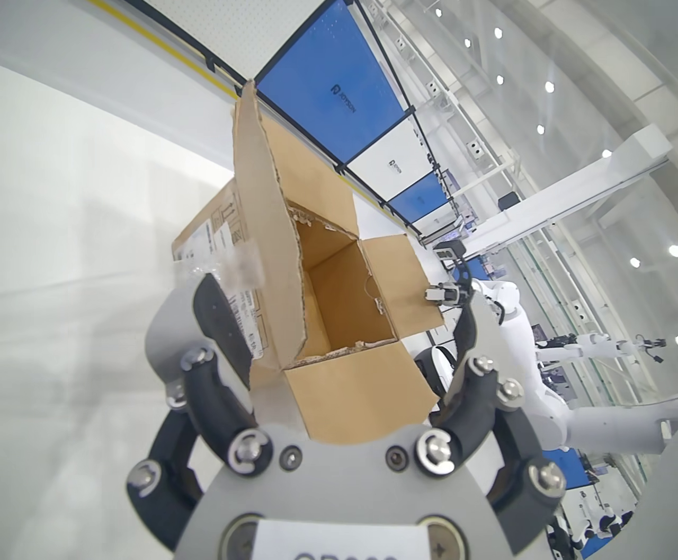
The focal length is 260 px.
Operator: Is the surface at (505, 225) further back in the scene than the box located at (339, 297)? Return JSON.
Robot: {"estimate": true}
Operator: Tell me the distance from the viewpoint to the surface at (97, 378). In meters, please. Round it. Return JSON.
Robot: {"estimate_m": 0.24}
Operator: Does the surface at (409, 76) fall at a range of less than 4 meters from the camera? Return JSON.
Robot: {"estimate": false}
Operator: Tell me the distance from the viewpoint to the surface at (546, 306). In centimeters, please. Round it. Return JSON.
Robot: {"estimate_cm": 571}
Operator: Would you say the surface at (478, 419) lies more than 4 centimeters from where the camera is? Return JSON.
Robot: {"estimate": true}
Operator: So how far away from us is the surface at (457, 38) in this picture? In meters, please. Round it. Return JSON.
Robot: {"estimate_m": 5.25}
